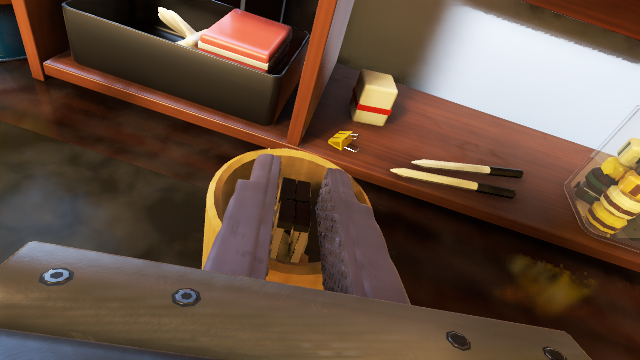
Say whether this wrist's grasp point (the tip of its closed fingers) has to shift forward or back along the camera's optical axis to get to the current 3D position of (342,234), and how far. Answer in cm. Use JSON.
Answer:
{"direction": "back", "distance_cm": 6.2}

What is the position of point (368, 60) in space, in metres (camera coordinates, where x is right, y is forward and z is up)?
(0.073, 0.575, 0.180)

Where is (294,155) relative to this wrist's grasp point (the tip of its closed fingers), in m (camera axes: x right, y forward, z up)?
(-0.004, 0.031, 0.016)

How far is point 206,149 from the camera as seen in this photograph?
0.383 m

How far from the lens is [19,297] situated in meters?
0.057

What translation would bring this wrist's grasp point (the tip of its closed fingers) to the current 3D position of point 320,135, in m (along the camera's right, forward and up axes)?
(0.011, 0.224, 0.050)

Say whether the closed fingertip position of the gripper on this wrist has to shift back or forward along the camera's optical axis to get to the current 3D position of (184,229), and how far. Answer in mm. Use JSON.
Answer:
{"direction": "forward", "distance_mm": 121}

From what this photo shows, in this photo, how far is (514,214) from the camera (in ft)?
1.287

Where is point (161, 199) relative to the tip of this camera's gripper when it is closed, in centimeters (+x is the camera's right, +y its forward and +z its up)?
(-12.4, 13.7, -1.4)

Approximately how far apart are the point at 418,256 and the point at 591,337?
0.160 meters

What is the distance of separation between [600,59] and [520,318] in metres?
0.391

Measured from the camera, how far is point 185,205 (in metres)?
0.324

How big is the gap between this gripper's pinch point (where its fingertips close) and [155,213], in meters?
0.178

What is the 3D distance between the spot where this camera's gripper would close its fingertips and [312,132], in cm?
23.1

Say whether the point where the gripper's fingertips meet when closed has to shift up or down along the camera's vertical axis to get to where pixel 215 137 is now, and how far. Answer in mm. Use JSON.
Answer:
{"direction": "up", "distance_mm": 47}

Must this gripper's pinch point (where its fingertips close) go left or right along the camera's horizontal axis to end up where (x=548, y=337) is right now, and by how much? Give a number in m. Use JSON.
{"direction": "right", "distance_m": 0.058}

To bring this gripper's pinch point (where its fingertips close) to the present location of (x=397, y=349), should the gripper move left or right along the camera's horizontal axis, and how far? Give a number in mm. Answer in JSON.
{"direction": "right", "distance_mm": 24}

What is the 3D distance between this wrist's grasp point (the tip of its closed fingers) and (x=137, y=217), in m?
0.182

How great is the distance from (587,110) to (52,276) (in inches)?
26.20

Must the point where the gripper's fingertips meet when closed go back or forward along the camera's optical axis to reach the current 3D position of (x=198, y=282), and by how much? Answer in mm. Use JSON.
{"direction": "back", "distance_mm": 116}
